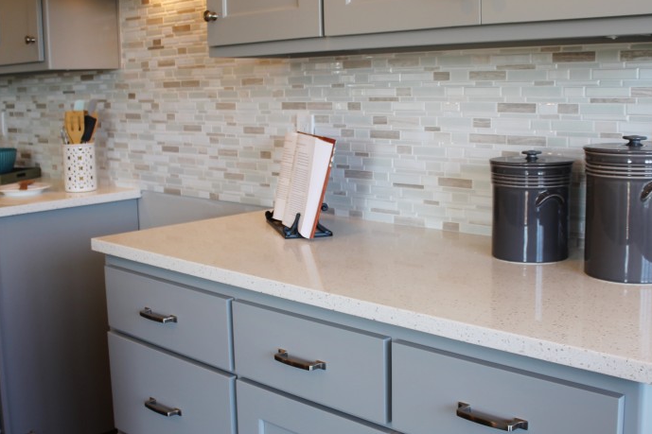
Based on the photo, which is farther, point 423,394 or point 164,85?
point 164,85

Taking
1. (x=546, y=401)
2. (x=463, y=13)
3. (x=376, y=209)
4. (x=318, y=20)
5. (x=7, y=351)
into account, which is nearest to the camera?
(x=546, y=401)

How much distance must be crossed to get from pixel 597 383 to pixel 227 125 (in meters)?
1.70

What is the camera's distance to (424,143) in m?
2.01

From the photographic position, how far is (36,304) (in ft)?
9.06

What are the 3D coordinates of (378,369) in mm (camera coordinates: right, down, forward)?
(93, 266, 1383)

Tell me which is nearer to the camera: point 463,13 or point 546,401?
point 546,401

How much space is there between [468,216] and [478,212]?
0.03m

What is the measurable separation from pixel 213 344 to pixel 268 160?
2.84 ft

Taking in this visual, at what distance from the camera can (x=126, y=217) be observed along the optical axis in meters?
2.95

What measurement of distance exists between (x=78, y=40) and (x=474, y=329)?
214 cm

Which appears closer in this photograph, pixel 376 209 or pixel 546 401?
pixel 546 401

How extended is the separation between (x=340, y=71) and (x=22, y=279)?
135 cm

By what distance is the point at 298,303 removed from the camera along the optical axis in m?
1.54

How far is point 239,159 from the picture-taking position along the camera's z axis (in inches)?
100

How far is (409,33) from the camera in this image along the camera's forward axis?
5.32 feet

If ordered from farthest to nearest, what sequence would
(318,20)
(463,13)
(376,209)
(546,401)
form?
1. (376,209)
2. (318,20)
3. (463,13)
4. (546,401)

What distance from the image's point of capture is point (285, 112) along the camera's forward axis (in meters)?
2.37

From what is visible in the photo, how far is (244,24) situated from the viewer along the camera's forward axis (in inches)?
78.0

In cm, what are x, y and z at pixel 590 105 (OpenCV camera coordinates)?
(56, -24, 167)

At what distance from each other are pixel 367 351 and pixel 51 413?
6.04 feet

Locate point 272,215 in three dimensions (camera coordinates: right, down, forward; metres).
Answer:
(-0.15, -0.01, 2.21)

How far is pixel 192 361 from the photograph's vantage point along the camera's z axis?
71.0 inches
